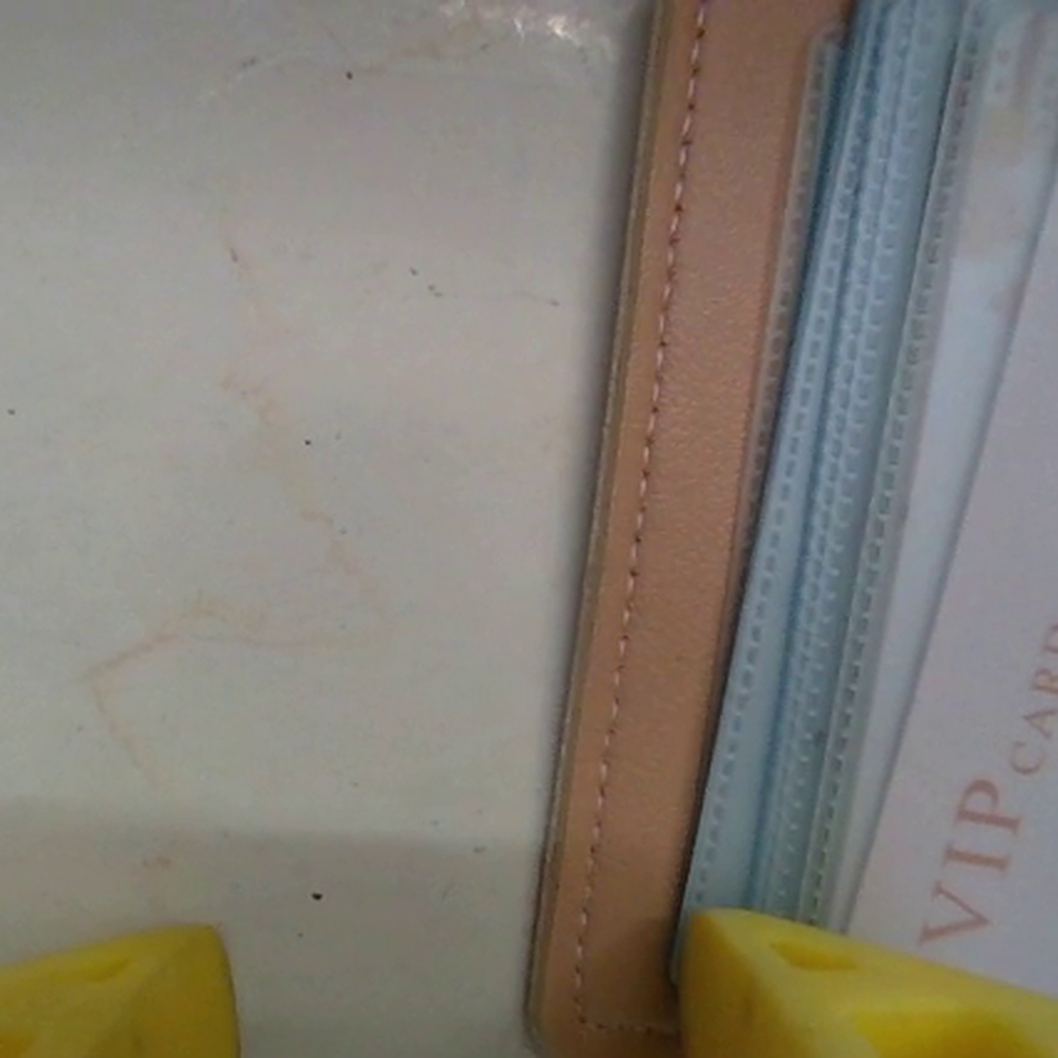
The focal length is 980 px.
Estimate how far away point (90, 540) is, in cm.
8.2
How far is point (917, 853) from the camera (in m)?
0.090
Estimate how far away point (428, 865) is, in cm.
8.7
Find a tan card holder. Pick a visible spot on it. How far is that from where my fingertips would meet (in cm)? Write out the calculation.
Where the fingertips would meet: pixel (449, 958), depth ≈ 9.4 cm
Tan card holder: pixel (738, 73), depth ≈ 8.4 cm
Ahead = object depth − fingertip depth = 8.4 − 9.4 = -1.0 cm
Right of the fingertips ≈ 2.5 cm
Down from the fingertips ≈ -8.0 cm
Straight-line distance = √(ahead² + right² + down²) = √((-1.0)² + 2.5² + (-8.0)²) = 8.4 cm
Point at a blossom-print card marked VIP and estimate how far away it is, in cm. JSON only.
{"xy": [1054, 825], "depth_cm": 9.0}
